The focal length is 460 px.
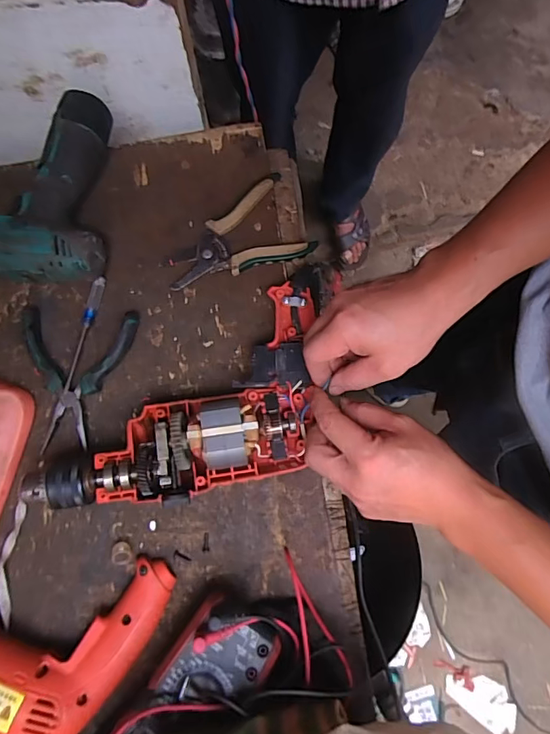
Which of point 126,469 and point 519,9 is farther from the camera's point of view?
point 519,9

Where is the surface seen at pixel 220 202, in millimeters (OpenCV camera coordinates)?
(-59, -179, 497)

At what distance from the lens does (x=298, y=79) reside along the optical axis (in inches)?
32.48

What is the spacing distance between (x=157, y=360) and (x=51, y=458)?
13.9 cm

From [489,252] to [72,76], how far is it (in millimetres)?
477

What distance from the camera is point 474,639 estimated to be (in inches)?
45.70

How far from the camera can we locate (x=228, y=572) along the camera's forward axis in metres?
0.425

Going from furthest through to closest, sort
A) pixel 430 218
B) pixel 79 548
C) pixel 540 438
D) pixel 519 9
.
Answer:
pixel 519 9 > pixel 430 218 > pixel 79 548 > pixel 540 438

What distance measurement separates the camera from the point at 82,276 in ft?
1.492

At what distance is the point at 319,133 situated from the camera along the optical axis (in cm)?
143.3

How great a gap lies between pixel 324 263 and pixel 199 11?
0.687m

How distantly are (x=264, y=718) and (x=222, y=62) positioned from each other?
4.222ft

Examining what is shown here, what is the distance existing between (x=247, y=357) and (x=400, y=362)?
0.170 meters

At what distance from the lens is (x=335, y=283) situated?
1387mm

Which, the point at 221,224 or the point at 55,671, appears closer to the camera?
the point at 55,671

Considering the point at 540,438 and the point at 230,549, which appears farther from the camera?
the point at 230,549

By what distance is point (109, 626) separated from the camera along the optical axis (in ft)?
1.311

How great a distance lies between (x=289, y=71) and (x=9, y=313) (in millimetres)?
639

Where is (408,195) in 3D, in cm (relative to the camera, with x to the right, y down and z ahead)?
(40.2, -51.4, 137.3)

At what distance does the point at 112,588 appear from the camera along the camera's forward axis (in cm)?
42.5

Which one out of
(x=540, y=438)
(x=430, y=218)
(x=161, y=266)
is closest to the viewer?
(x=540, y=438)

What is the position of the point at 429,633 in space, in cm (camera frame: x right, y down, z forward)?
(39.2, 67.7, 115.8)

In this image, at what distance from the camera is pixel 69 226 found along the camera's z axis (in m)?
0.452
